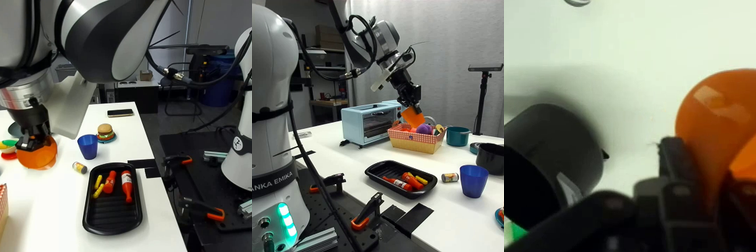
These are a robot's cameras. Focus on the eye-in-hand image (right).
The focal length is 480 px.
the surface at (631, 110) to the surface at (613, 186) dist = 107 millimetres
measured depth of the surface at (712, 197) = 137 millimetres
camera-to-surface at (631, 110) distance = 460 millimetres
